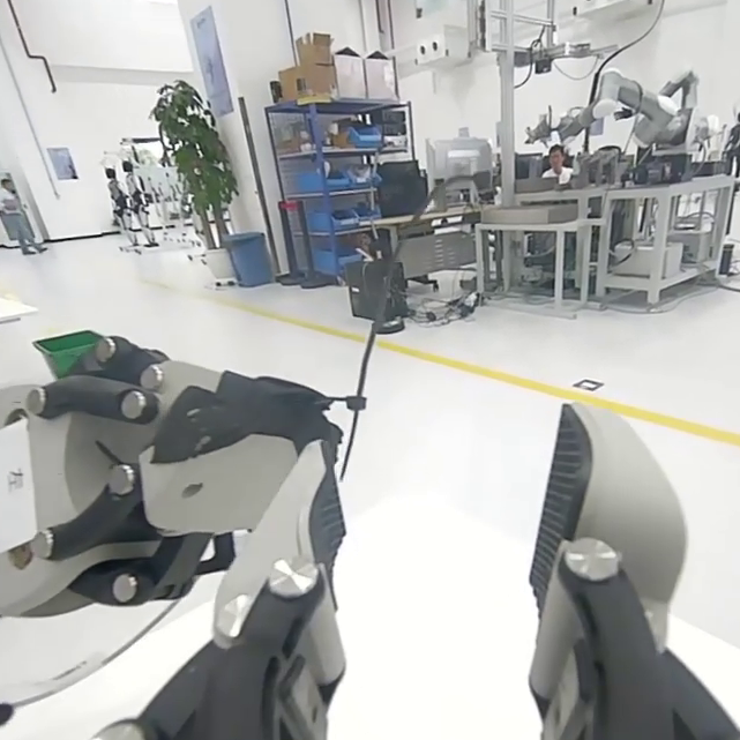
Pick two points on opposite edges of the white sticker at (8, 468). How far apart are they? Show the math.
Physical size ≈ 3.8 cm
Edge pixels: (5, 426), (15, 546)
Size in pixels = √((15 - 5)² + (546 - 426)²) = 120 px
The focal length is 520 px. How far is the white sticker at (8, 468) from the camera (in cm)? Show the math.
Depth = focal length · physical size / size in pixels = 520 · 3.8 / 120 = 16.5 cm
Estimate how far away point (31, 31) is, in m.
5.237
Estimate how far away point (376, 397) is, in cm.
273.1
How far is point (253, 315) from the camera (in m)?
4.250
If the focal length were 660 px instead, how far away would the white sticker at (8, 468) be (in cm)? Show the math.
Depth = focal length · physical size / size in pixels = 660 · 3.8 / 120 = 20.9 cm
